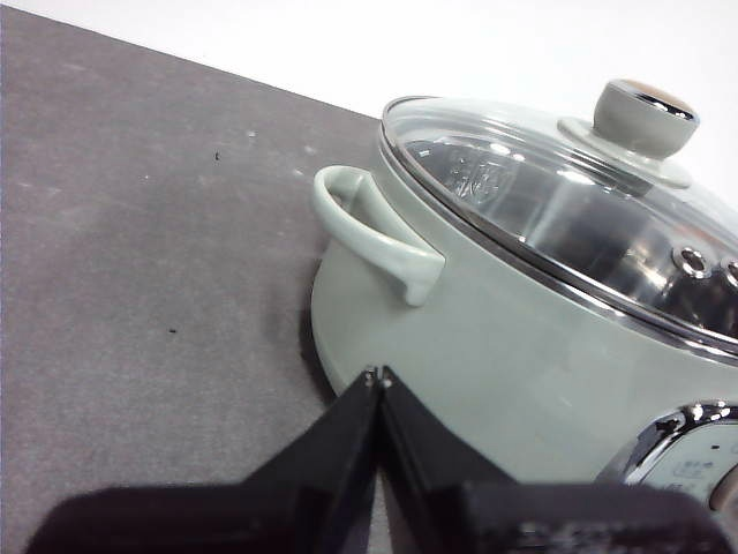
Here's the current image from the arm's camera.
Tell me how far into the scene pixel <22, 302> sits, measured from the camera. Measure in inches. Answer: 10.3 in or so.
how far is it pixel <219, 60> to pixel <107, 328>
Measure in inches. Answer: 21.3 in or so.
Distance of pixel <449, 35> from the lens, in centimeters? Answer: I'd say 72.3 cm.
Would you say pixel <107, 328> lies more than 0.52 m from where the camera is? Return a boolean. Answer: False
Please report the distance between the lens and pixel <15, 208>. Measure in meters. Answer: Close to 0.320 m.
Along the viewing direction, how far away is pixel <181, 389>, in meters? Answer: It's 0.252 m away.
